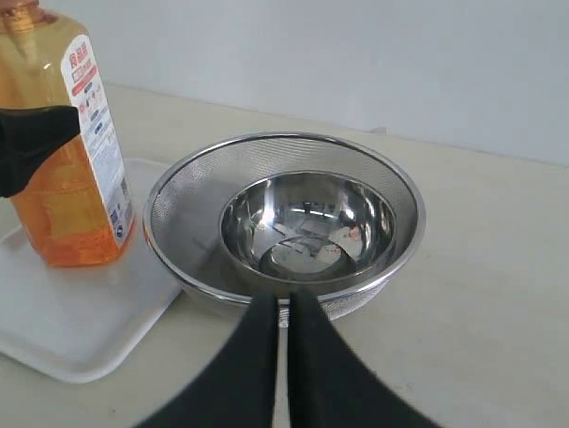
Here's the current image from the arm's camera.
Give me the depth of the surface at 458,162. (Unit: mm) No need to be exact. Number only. 581
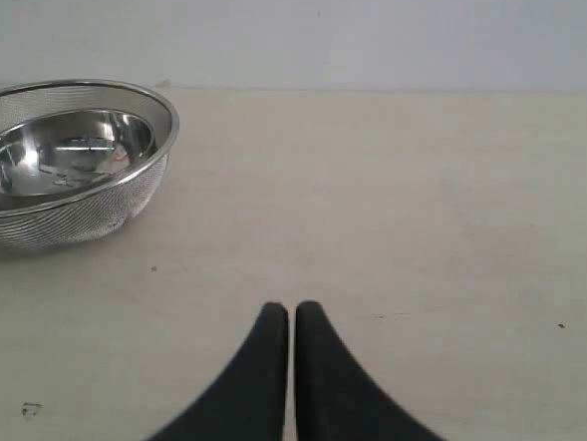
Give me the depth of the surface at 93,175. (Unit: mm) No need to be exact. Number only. 448
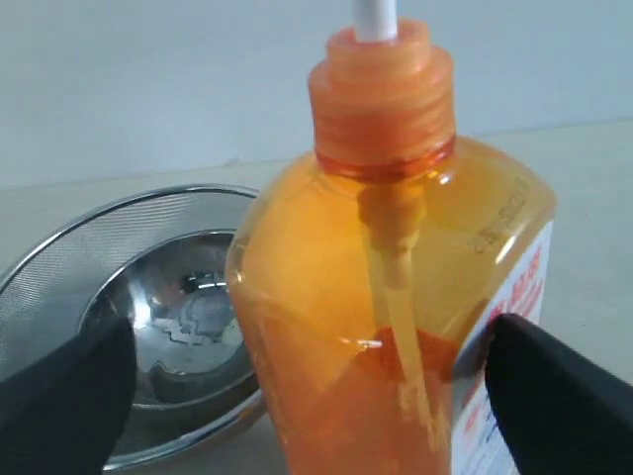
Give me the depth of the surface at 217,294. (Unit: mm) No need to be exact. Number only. 357
